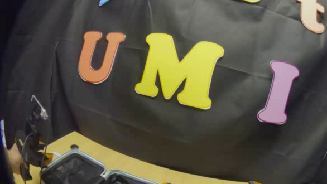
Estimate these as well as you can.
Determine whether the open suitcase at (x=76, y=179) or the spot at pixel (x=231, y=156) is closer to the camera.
the open suitcase at (x=76, y=179)
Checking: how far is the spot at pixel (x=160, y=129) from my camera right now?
871 millimetres
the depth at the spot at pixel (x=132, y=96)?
920 millimetres
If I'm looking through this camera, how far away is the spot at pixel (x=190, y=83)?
823 millimetres
